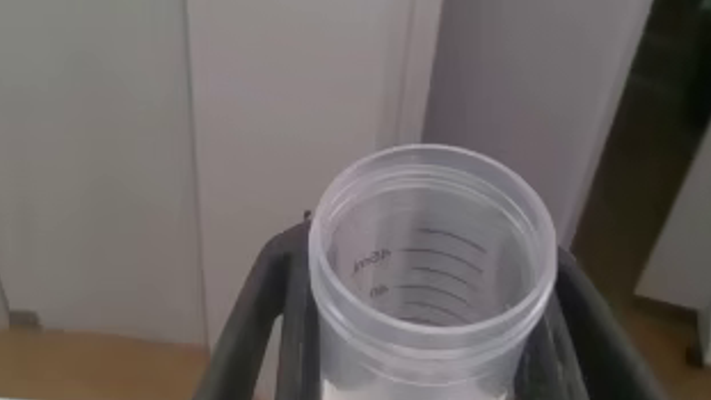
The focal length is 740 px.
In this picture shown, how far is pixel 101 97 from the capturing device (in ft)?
3.710

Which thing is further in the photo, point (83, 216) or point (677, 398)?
point (677, 398)

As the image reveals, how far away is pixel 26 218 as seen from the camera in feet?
4.235

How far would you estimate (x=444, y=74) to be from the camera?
1.049 metres

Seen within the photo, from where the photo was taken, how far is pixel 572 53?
0.939 m

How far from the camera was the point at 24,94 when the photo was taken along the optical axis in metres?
1.146

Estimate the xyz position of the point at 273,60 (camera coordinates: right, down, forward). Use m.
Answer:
(-0.103, -0.171, 0.954)

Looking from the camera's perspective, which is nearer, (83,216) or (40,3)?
(40,3)

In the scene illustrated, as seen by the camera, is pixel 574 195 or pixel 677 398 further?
pixel 677 398

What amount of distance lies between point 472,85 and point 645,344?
78.6 centimetres

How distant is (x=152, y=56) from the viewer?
3.544ft

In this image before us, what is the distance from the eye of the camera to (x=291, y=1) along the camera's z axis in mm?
888

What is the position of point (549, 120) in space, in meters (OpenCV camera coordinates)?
(0.255, -0.102, 0.993)

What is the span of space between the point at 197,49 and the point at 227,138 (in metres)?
0.130

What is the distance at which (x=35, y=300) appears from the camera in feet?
4.656

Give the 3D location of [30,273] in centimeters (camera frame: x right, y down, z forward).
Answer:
(-60.6, 13.7, 137.2)

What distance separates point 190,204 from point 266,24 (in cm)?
39.8

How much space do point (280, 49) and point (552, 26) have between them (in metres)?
0.333

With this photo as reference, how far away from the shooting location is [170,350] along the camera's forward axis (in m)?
1.410

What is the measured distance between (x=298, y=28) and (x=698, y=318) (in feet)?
3.743

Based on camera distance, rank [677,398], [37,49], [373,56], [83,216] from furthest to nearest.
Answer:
[677,398] → [83,216] → [37,49] → [373,56]

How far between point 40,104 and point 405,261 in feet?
3.743

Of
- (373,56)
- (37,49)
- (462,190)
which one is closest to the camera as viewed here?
(462,190)
